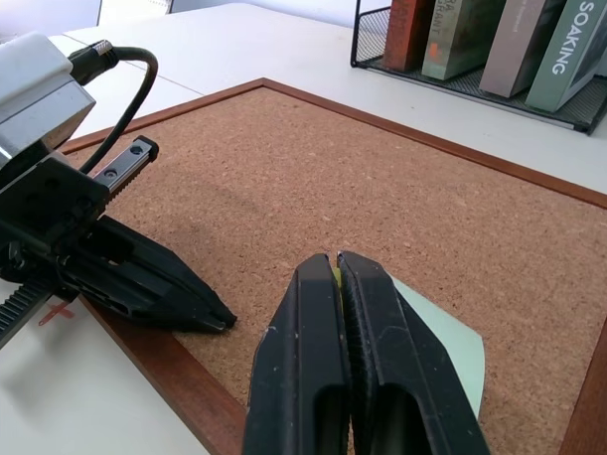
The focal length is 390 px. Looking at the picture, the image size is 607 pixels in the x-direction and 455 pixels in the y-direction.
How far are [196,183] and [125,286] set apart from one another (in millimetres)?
125

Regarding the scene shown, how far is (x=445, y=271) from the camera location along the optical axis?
21.5 cm

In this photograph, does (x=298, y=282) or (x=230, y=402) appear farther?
(x=230, y=402)

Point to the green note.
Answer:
(449,342)

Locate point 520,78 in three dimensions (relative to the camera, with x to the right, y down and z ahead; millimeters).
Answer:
(238, -163, 432)

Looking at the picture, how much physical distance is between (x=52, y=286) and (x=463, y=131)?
367mm

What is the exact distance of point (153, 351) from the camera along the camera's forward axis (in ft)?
0.554

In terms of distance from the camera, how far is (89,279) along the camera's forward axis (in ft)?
0.531

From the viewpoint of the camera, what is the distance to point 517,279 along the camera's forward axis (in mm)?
212

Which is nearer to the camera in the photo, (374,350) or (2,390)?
(374,350)

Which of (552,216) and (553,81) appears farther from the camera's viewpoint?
(553,81)

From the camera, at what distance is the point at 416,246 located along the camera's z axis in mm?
231

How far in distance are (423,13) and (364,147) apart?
0.824ft

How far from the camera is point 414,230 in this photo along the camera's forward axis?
0.242 m

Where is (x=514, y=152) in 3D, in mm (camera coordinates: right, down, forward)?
(190, -68, 356)

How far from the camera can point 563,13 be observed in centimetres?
36.8

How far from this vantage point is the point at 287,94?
41.8 cm

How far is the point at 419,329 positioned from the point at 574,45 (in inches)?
16.97
